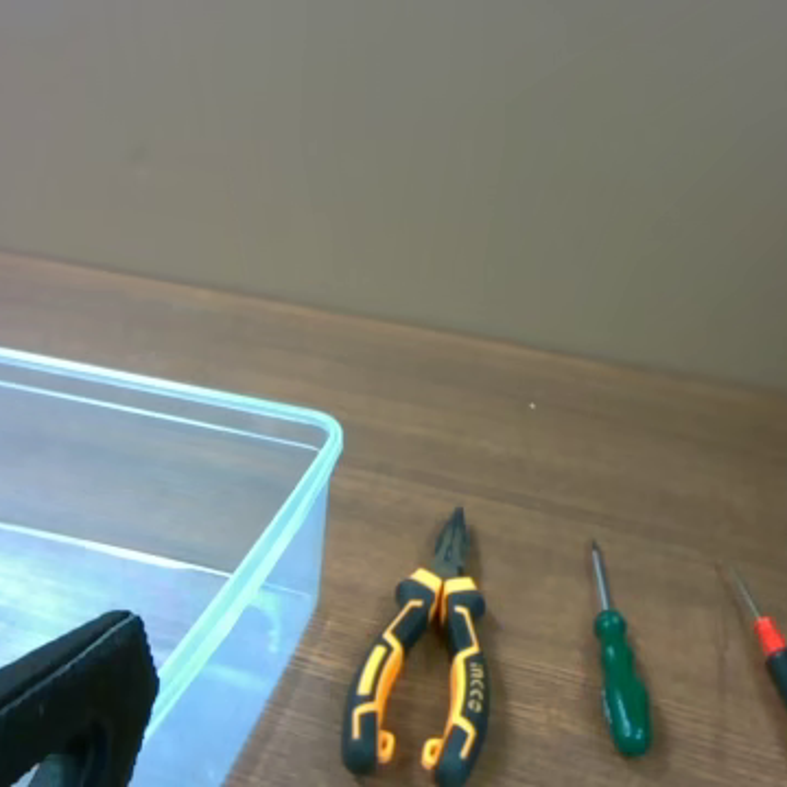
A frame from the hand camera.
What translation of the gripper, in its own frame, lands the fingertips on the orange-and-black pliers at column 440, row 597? 29 millimeters left / 156 millimeters down / 192 millimeters forward
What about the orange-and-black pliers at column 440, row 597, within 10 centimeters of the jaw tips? No
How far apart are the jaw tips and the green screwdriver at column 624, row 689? 225 millimeters
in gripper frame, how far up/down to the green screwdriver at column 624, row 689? 164 millimeters down
